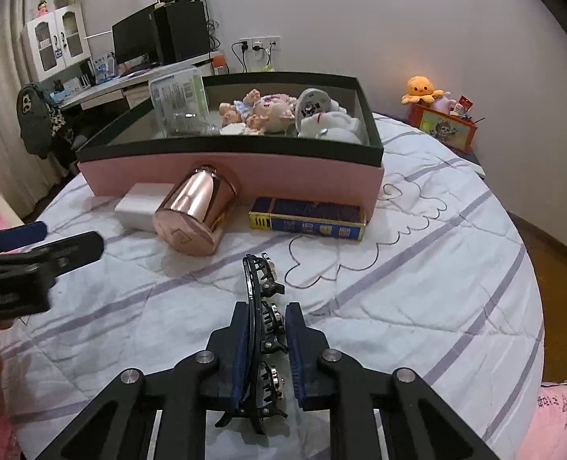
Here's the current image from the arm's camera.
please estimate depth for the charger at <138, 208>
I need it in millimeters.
around 163 millimeters

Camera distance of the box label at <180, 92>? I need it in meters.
around 0.222 meters

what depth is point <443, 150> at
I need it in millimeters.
around 255 millimeters

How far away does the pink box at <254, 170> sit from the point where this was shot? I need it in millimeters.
around 163 millimeters

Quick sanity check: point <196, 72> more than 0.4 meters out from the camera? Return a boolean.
false

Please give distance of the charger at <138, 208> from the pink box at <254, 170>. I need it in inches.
around 3.6 inches

